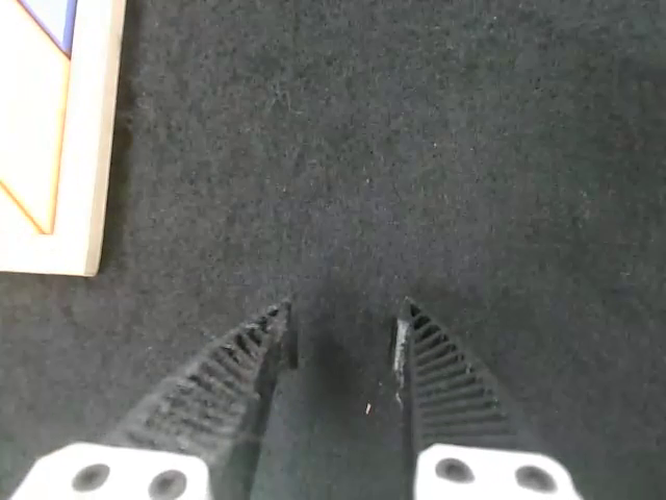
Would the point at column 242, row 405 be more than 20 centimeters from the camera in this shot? no
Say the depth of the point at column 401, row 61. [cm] 14.4 centimeters, roughly.
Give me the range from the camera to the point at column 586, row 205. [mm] 144 millimeters.
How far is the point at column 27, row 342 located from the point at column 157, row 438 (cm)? It's about 8.6 centimeters.
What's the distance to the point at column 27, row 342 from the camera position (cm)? 14.3 centimeters or so.
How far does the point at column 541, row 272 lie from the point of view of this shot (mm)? It's about 144 millimeters away.
